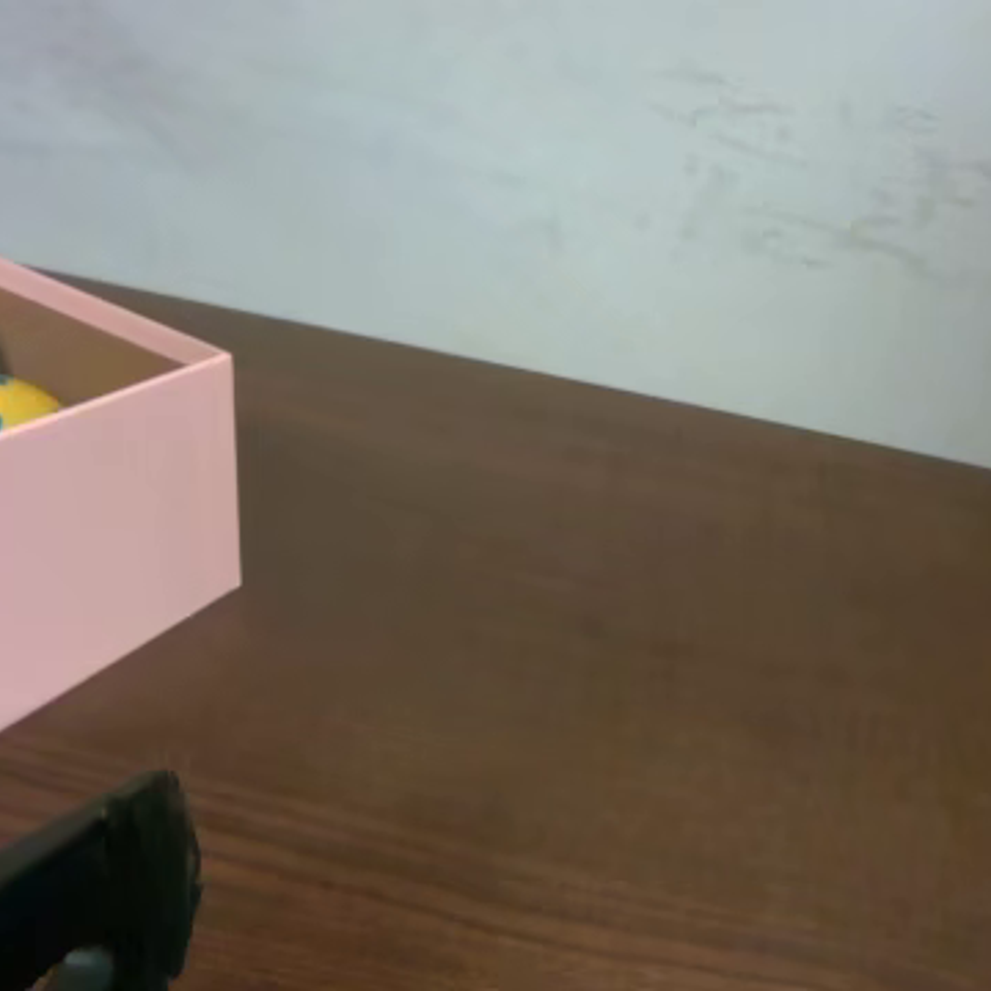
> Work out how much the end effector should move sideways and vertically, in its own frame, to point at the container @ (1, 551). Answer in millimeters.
Move 185 millimeters left and 54 millimeters down.
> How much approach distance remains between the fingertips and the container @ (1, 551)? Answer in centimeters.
15.8 centimeters along the approach axis.
